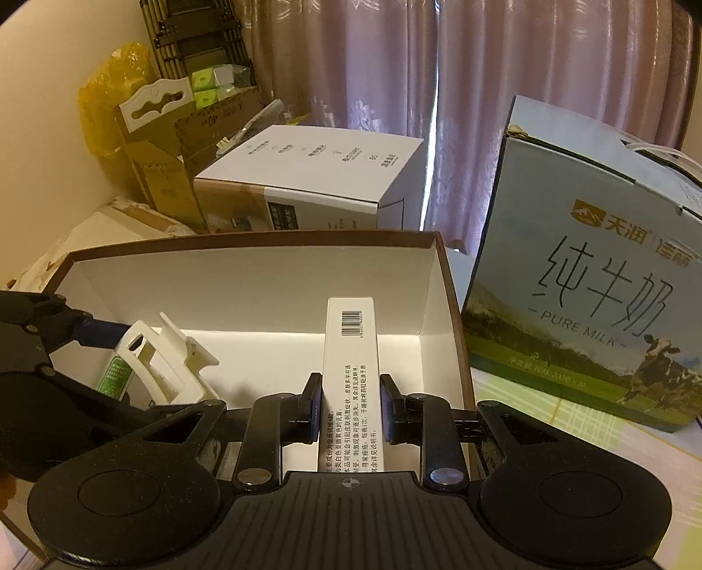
Locate a white-and-brown carton and estimate the distance from the camera (cm). It may not be in the frame, in which case answer "can't see it".
Answer: [316, 180], 23.4 centimetres
Find a green-labelled tube. Give the pixel, then the depth in cm. It may not be in the frame, in which case answer "can't see it".
Answer: [116, 372], 21.5 centimetres
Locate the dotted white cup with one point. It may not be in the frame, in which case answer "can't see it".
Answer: can't see it
Give the pixel coordinates of a barcode. It may not be in the frame, in which case answer "can't see it".
Answer: [352, 323]
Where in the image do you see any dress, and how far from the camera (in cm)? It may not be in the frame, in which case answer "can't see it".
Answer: can't see it
